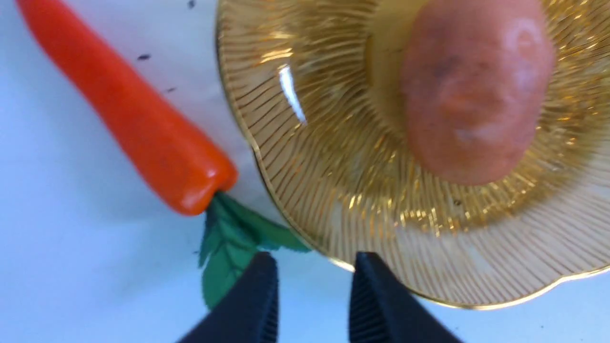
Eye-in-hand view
Find the distance between the spot at (504, 289) and the spot at (258, 297). Give it in inches. Tell me briefly.
Answer: About 7.0 inches.
need distance the spot at (277, 211) to the spot at (338, 75)
Give it in inches. Tell me briefly.
Answer: Around 3.2 inches, point to point.
Estimate how far from the lens the spot at (230, 156) is. Give it in inches. Answer in a sentence.
Answer: It's 9.2 inches away.
Okay, the spot at (122, 142) versus the spot at (540, 302): which one's closer to the camera? Answer in a sentence.
Answer: The spot at (122, 142) is closer to the camera.
